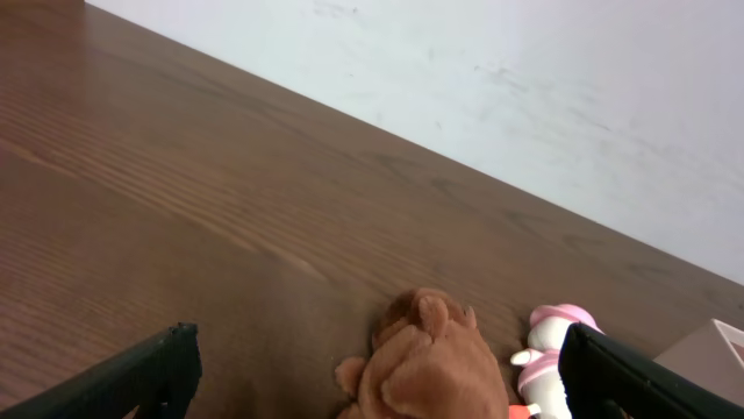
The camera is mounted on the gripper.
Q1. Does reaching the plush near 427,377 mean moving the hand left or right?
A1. right

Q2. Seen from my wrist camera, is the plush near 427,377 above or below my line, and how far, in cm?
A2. 8.0 centimeters down

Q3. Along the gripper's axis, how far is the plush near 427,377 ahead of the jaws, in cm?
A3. 5.7 centimeters

